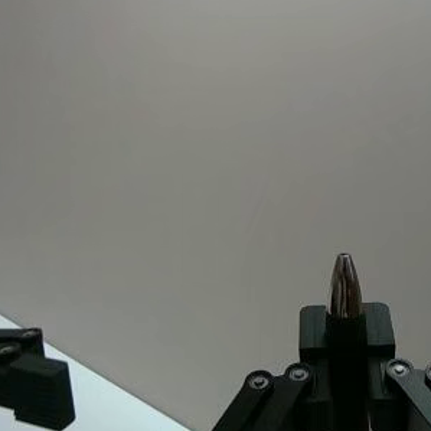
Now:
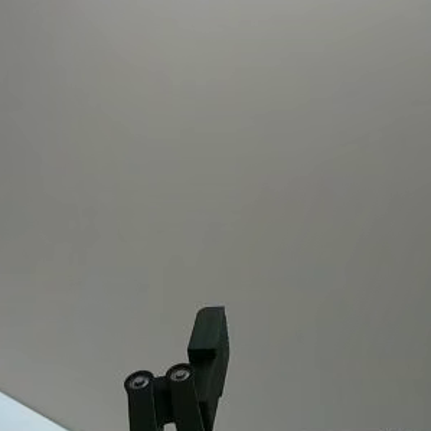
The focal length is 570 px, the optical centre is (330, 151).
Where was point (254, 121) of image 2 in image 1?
[298, 101]
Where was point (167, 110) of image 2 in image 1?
[215, 90]
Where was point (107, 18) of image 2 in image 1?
[159, 2]
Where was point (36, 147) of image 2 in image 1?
[93, 126]
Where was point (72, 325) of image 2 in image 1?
[126, 292]
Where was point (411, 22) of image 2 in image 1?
out of view
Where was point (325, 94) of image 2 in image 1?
[366, 75]
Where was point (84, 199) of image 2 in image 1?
[137, 175]
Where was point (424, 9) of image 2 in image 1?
out of view
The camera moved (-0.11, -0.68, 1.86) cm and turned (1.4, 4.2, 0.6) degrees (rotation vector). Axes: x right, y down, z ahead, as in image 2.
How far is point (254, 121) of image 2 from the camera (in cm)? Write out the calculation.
Same point in image 1: (298, 101)
Lens distortion: small
Corrected for the turn = (298, 101) rotated by (-1.4, -4.2, -0.6) degrees = (255, 115)
Shift in y = 115 − 121 = -6 px, too small to triangulate
Depth ≈ 55.2 cm
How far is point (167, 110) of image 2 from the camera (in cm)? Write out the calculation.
Same point in image 1: (215, 90)
Lens distortion: small
Corrected for the turn = (215, 90) rotated by (-1.4, -4.2, -0.6) degrees = (171, 105)
Shift in y = 105 − 110 = -5 px, too small to triangulate
Depth ≈ 58.9 cm
